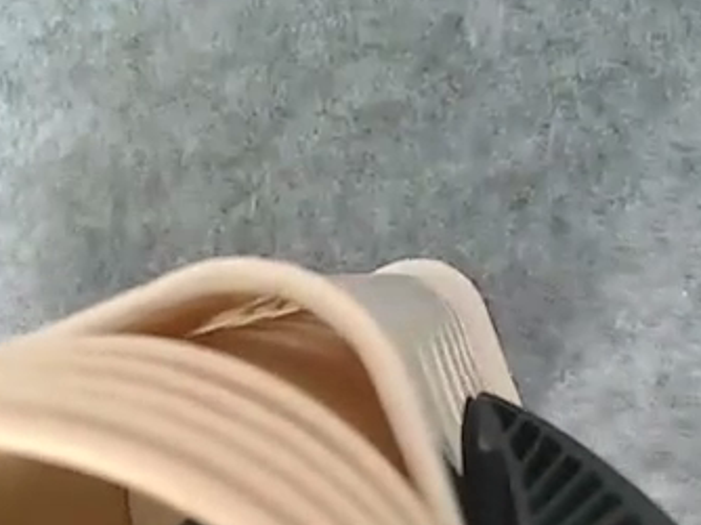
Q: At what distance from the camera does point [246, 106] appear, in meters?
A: Estimated at 0.263 m.
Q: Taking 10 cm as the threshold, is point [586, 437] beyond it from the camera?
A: Yes
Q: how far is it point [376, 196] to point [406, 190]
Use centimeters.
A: Roughly 0.8 cm in a straight line.
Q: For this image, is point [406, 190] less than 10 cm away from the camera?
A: No
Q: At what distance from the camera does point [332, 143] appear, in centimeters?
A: Estimated at 25.7 cm.
